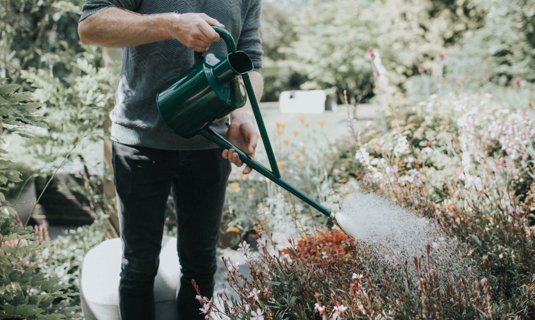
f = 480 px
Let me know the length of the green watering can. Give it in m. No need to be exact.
0.7m
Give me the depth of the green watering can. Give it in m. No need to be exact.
1.5m
